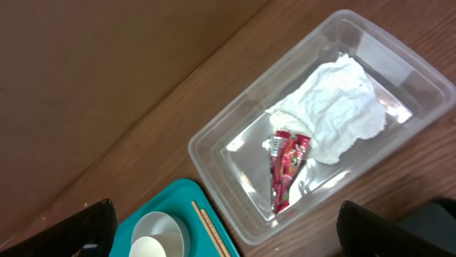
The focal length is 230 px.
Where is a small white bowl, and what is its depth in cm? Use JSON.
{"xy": [159, 223], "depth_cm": 47.8}
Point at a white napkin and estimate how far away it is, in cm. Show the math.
Position in the image: (331, 111)
Opposite edges: (305, 82), (354, 141)
Size in the image = √((354 - 305)² + (141 - 82)²) = 77 px
Real size ≈ 12.9 cm
Distance from the camera = focal length × real size / size in the image = 230 × 12.9 / 77 = 38.5 cm
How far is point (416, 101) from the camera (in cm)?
33.6
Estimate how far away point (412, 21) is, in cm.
37.7
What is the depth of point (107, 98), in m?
0.46
